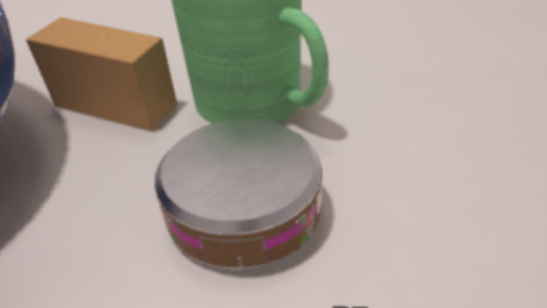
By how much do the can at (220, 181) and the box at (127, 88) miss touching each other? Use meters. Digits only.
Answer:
0.05
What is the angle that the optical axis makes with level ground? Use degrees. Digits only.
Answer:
40
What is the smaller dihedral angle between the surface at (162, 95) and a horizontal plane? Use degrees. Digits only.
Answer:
90
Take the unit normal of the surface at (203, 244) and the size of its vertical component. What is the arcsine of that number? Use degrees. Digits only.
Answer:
0
